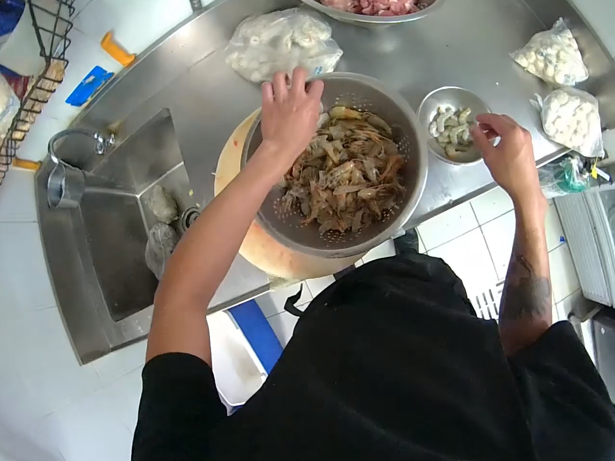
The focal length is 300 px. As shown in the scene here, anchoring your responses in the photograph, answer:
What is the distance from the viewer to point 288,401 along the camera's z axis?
0.253m

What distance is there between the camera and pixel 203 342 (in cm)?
29.1

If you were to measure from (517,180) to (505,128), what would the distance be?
0.069 m

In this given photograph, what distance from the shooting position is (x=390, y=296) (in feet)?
1.161

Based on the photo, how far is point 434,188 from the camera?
61.1 centimetres

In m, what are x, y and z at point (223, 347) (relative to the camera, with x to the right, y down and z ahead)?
(-0.564, 0.766, 1.795)

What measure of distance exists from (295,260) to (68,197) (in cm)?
87.6

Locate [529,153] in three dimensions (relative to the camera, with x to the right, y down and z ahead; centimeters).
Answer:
(27.9, -10.0, 29.2)

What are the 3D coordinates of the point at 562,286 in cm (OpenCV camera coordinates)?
(140.7, 31.7, 117.9)

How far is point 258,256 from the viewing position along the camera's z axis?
567 mm

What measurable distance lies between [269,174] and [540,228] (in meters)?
0.371

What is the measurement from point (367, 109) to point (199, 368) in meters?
0.452

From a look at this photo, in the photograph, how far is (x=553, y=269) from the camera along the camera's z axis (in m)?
1.196

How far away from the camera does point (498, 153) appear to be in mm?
315

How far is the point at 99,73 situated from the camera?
1.942ft

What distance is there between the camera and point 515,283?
332 millimetres
